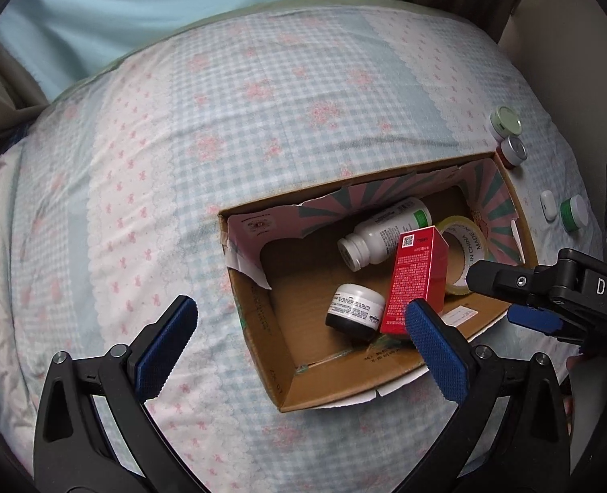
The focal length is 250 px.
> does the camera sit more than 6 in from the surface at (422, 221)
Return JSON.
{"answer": true}
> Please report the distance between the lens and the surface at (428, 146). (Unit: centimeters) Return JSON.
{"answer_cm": 31.4}
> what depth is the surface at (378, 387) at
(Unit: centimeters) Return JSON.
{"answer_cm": 18.3}
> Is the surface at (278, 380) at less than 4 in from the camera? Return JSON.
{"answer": false}
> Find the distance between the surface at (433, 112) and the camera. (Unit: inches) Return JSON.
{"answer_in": 12.7}
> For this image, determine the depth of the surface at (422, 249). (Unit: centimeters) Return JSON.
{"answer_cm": 21.2}
